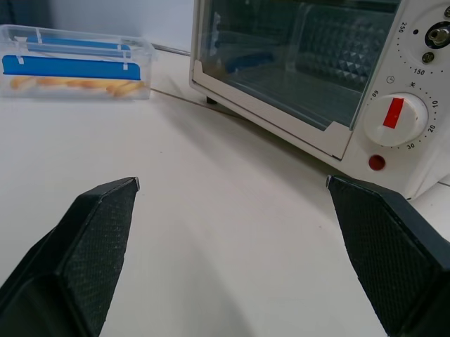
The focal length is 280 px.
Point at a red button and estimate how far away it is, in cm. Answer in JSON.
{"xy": [377, 161], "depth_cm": 22.0}
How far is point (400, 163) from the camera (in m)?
0.21
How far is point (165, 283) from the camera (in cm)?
15.1
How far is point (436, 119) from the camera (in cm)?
18.4
